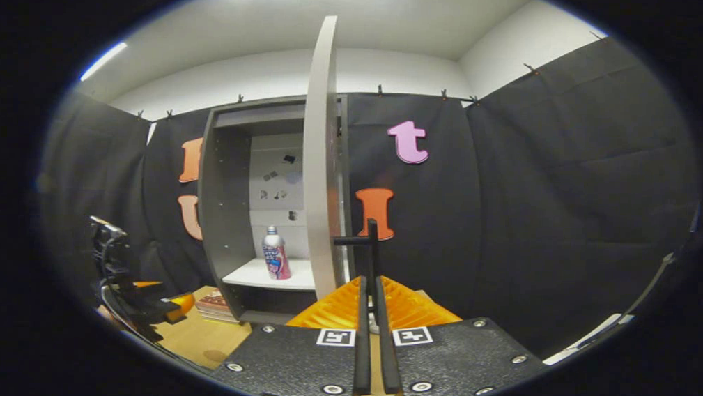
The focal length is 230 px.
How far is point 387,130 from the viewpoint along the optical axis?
3.080 ft

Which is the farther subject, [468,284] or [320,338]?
[468,284]

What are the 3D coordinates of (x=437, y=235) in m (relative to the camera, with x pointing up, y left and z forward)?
(-0.178, -0.357, 0.864)

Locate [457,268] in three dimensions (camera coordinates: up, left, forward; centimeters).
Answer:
(-35.5, -45.7, 85.1)

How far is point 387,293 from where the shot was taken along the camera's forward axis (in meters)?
0.12

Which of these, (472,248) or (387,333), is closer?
(387,333)

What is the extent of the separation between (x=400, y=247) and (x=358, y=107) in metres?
0.74

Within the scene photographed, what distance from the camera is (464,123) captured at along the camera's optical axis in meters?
0.96

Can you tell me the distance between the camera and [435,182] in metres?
0.90

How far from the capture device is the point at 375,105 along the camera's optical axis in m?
0.98

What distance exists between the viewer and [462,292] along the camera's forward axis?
0.84 m

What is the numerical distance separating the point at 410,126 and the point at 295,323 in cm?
100.8

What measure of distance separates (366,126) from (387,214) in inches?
17.66

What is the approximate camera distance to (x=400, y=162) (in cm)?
90.7

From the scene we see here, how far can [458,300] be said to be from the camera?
834 millimetres

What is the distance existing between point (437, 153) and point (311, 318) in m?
0.97

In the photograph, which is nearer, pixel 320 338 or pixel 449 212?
pixel 320 338
